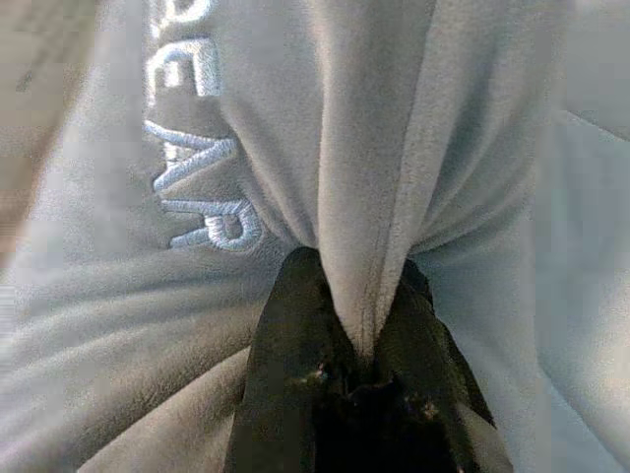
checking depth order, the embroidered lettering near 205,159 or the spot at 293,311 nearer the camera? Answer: the spot at 293,311
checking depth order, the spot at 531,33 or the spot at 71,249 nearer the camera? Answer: the spot at 531,33
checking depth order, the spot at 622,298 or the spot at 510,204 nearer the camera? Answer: the spot at 510,204
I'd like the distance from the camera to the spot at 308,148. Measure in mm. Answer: ~76 millimetres
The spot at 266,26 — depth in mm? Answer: ~77 millimetres
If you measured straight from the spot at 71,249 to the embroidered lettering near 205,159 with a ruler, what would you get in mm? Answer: ~57 millimetres
